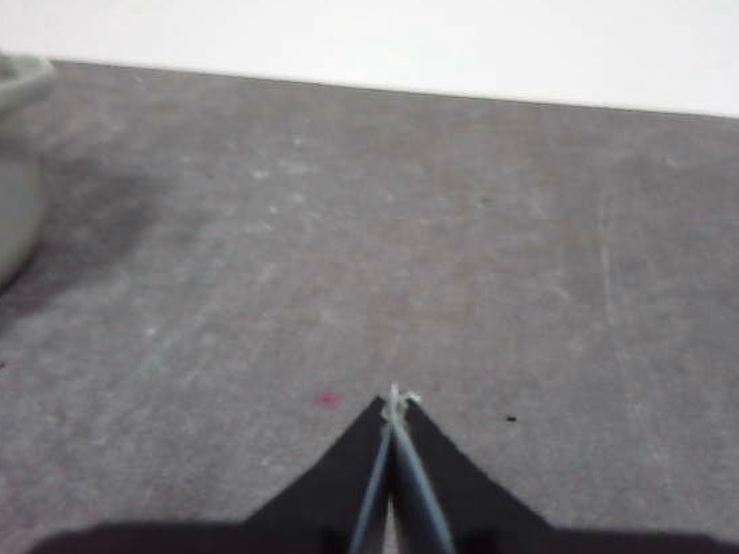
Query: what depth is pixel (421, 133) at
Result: about 597 millimetres
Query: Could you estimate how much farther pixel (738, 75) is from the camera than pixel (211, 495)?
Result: about 428 millimetres
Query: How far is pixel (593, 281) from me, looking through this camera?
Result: about 387 millimetres
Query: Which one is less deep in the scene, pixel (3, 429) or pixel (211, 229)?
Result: pixel (3, 429)
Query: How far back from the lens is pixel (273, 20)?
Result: about 701 millimetres
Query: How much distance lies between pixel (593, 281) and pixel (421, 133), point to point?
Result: about 272 millimetres
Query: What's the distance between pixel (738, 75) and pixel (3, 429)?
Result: about 757 millimetres
